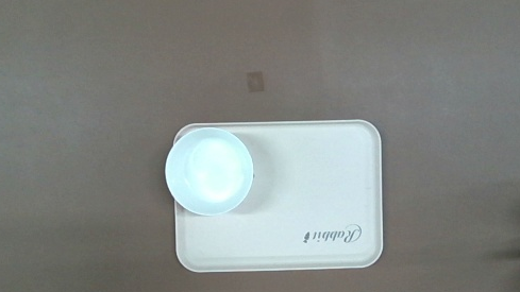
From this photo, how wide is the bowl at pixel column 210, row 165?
0.121 m
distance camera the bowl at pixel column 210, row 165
0.594 m
